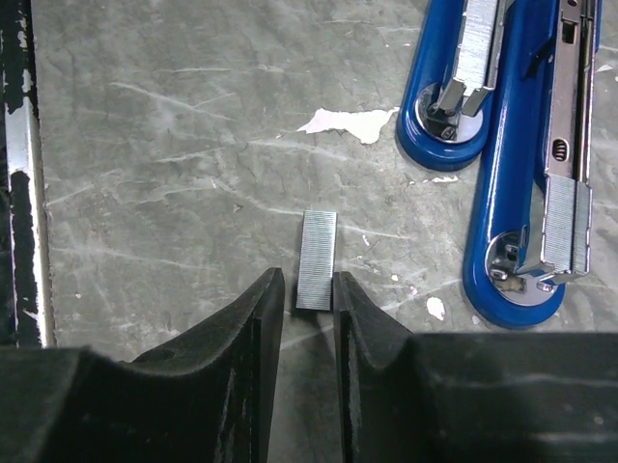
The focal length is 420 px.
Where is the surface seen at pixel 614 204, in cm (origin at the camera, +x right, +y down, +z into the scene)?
(12.7, -1.1, 16.7)

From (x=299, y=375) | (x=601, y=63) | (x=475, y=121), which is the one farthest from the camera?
(x=601, y=63)

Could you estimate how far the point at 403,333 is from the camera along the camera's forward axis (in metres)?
0.087

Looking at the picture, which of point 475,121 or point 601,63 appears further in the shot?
point 601,63

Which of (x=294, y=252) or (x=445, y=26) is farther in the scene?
(x=445, y=26)

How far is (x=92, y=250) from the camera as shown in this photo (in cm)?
15.7

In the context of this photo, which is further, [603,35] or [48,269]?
[603,35]

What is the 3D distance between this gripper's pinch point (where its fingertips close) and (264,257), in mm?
20

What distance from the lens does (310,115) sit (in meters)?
0.176

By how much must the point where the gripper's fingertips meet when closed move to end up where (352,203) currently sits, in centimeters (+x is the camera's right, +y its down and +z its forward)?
(1.8, -2.9, 1.5)

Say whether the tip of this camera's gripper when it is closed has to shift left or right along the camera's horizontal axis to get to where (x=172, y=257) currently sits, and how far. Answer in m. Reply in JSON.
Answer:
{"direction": "left", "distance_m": 0.050}

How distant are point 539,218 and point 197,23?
0.163 m

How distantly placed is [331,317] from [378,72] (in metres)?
0.108

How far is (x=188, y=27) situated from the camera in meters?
0.188

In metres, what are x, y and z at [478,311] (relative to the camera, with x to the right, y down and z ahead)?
(0.063, 0.030, 0.153)

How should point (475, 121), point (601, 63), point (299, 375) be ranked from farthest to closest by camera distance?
point (601, 63) → point (475, 121) → point (299, 375)

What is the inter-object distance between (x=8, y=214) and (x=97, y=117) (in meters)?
0.050

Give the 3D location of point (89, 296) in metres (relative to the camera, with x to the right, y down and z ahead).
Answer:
(-0.078, 0.023, 0.152)

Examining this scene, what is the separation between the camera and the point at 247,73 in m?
0.181

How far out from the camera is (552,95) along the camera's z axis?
5.88 inches

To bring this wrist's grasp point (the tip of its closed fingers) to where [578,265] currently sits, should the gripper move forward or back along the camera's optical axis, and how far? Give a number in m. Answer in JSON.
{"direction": "back", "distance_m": 0.026}

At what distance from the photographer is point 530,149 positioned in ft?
0.498

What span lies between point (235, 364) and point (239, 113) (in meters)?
0.125

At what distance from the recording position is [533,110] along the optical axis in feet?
0.517

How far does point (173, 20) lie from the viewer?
0.620ft

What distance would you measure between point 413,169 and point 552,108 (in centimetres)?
5.4

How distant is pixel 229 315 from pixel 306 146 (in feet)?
0.299
